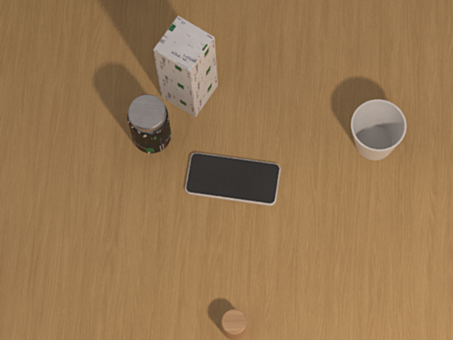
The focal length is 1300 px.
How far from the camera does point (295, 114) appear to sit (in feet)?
7.21

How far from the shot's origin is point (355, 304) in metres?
2.09

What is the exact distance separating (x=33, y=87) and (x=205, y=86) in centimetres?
30.5

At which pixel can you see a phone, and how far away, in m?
(233, 178), 2.155 m

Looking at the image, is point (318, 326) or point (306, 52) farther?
point (306, 52)

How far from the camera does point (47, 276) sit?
2.12m

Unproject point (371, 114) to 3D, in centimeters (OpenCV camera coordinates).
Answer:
(23.9, -9.2, 215.0)

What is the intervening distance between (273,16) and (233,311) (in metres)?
0.54

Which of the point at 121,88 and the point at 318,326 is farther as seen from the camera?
the point at 121,88

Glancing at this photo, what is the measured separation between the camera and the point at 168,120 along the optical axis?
2119 mm

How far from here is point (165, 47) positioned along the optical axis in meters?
2.03

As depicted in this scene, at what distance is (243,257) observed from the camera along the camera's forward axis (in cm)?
211.9

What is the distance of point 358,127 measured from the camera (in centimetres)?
215.9

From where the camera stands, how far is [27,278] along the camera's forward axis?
2115 millimetres

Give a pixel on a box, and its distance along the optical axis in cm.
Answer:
(186, 66), 201.6 cm

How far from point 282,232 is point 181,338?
23.9 cm

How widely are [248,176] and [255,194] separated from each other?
0.03m

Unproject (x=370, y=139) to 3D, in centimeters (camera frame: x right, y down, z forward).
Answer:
(24.1, -5.0, 217.7)
